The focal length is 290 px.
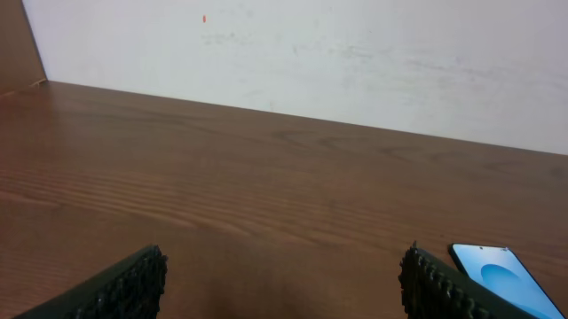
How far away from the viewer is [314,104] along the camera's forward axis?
59.8 cm

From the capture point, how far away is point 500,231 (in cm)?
37.5

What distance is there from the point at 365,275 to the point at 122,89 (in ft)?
1.963

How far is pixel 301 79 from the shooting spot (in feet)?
1.885

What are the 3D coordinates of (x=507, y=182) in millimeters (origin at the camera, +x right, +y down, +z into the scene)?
(376, 40, 486)

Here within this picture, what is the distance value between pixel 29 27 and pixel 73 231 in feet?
1.697

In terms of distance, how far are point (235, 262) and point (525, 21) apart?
0.620m

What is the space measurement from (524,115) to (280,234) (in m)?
0.585

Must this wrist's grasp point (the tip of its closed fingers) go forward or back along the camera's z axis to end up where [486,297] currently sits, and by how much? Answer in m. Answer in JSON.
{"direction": "back", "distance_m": 0.034}

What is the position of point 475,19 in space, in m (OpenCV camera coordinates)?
(0.333, -0.247, 0.503)

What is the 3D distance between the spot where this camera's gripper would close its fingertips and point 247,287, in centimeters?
19.2

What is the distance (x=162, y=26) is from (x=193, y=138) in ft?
0.790

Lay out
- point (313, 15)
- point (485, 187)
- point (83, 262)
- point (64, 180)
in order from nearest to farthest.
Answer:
point (83, 262) < point (64, 180) < point (485, 187) < point (313, 15)

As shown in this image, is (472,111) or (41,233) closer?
(41,233)

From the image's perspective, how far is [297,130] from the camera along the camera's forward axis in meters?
0.555

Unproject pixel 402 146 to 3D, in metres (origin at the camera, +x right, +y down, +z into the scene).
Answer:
(0.222, -0.025, 0.551)

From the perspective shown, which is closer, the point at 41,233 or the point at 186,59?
the point at 41,233

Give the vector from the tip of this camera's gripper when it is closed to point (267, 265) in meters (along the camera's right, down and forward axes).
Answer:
(-0.018, 0.072, 0.192)

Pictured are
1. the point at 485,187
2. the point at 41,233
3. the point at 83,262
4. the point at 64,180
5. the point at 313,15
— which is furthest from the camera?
the point at 313,15

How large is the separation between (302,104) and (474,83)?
338 millimetres

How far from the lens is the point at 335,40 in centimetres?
53.4

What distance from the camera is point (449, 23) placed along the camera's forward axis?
0.508 meters

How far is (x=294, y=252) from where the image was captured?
1.000ft

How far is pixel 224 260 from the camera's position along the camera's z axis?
28.6 centimetres

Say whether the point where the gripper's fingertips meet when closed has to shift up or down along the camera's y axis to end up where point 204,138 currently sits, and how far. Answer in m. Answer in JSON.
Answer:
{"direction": "up", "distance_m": 0.069}

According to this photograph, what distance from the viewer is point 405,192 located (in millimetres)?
422
